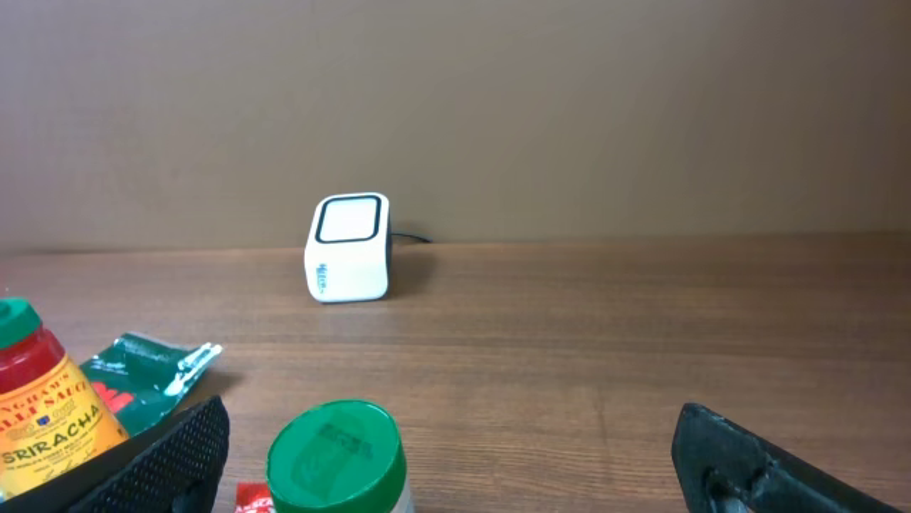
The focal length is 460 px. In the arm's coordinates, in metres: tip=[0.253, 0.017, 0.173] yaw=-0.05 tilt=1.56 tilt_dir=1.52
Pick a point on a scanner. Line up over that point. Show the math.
Scanner: at (350, 250)
Where the gripper would land: below the picture
Offset right in the picture ≈ -0.119 m
Offset up in the picture ≈ 0.381 m
Picture right, in the arm's axes = (cos(yaw), sin(yaw)) = (cos(-0.05), sin(-0.05)) = (0.999, -0.050)
Picture up, in the arm's axes = (-sin(yaw), cos(yaw)) = (0.050, 0.999)
Move = offset right · picture right + offset up · picture up = -0.119 · (0.999, -0.050) + 0.381 · (0.050, 0.999) = (-0.100, 0.387) m
Goal = tip + move = (0.253, 0.017) + (-0.100, 0.387) = (0.153, 0.404) m
Length of the move = √((-0.100)² + 0.387²) = 0.400 m
Lined up before moving (within 0.02 m)? 0.400 ≥ 0.02, so no
